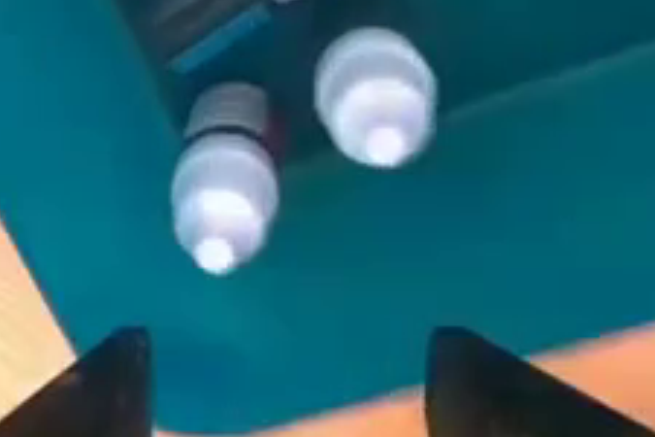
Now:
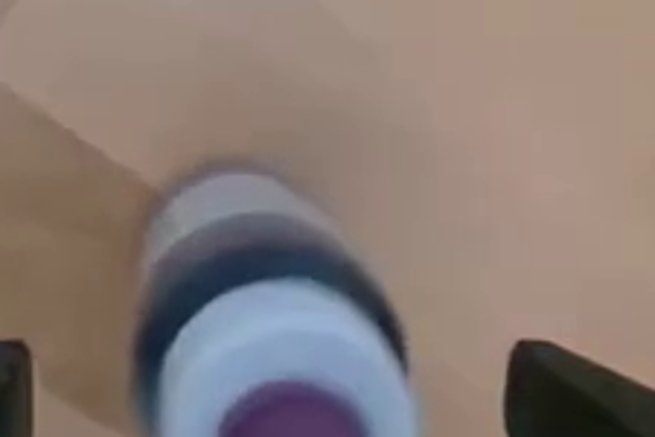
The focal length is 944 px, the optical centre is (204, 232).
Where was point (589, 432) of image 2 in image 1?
on the gripper
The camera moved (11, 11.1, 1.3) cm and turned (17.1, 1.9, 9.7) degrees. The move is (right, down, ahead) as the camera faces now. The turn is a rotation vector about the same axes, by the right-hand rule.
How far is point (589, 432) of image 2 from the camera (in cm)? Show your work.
Same point in image 1: it moves with the camera, so can't triangulate
Depth ≈ 8.7 cm
